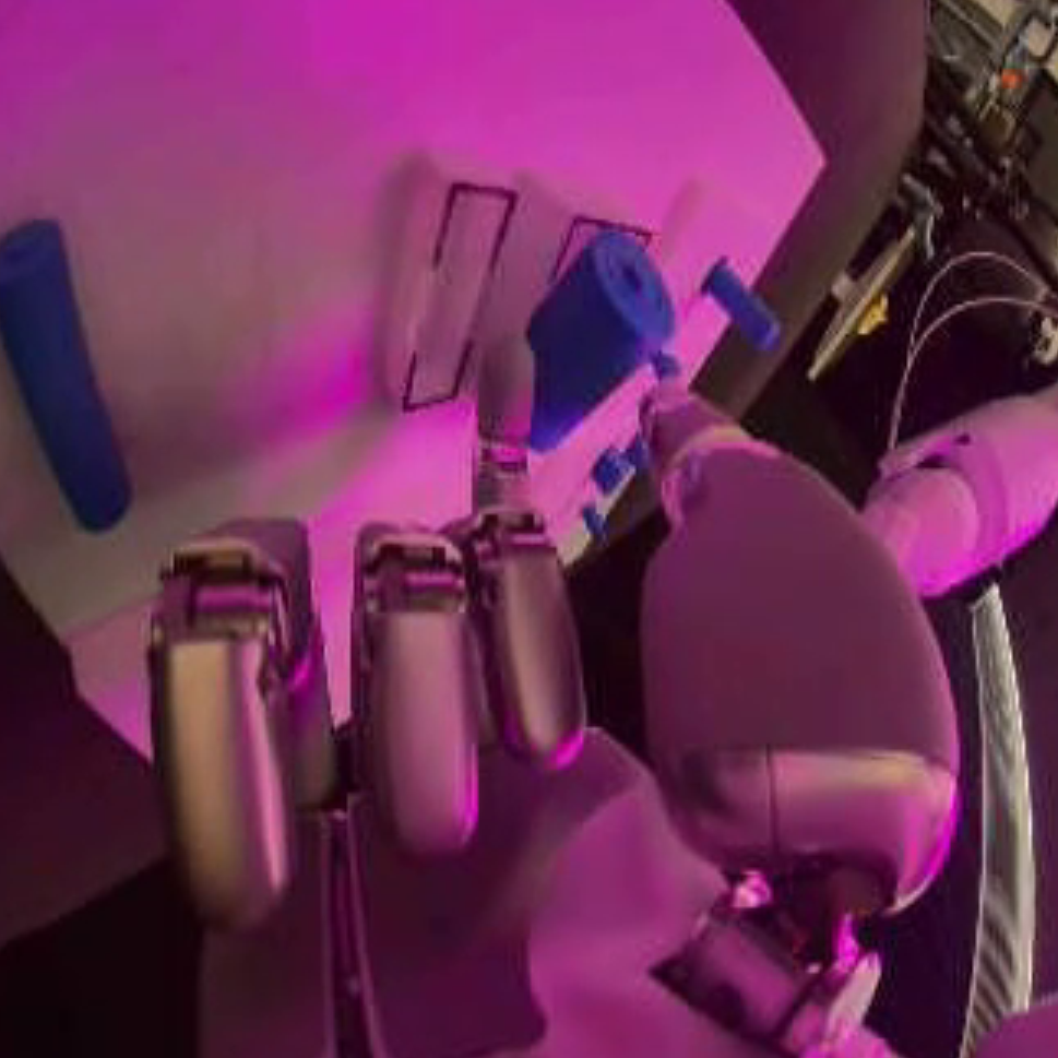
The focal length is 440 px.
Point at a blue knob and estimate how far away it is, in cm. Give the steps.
Location: (745, 309)
Opposite edges: (712, 273), (776, 343)
Size in pixels = √((776 − 712)² + (343 − 273)²) = 95 px
Real size ≈ 4.4 cm
Depth = focal length × real size / size in pixels = 440 × 4.4 / 95 = 20.4 cm
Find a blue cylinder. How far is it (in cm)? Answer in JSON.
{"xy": [614, 302], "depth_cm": 10.5}
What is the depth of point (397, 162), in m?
0.083
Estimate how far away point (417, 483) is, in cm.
17.0
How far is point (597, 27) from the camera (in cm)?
9.0
